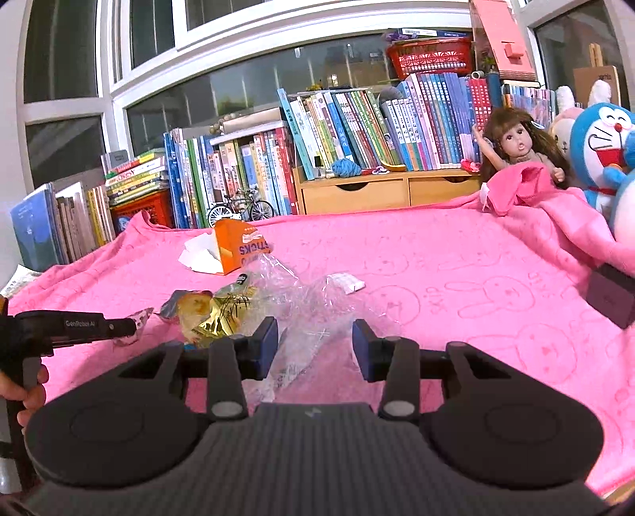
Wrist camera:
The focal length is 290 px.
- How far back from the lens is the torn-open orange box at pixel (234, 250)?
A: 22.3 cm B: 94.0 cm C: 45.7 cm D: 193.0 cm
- C
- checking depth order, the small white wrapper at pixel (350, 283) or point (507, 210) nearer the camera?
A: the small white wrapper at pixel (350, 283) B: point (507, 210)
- A
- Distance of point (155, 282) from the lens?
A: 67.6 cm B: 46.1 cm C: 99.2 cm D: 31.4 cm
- B
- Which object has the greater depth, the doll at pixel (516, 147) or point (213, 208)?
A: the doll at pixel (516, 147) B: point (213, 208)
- B
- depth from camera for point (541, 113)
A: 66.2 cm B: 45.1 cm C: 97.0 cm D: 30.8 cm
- B
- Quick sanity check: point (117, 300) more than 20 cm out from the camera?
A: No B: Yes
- B
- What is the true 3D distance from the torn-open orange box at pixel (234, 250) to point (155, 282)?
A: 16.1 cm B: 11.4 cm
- A
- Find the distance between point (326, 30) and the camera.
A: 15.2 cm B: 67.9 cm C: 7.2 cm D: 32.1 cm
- B
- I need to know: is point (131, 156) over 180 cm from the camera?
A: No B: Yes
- A
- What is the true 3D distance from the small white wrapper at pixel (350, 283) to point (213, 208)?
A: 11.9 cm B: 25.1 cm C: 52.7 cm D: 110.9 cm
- C
